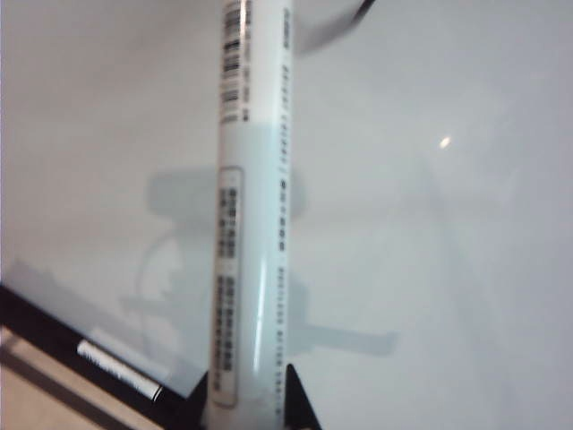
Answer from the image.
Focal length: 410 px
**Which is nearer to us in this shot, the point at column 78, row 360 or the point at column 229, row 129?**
the point at column 229, row 129

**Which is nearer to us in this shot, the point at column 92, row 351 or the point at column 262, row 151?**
the point at column 262, row 151

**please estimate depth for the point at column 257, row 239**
about 0.077m

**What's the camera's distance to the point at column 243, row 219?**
about 0.077m

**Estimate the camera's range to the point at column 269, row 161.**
about 0.079m

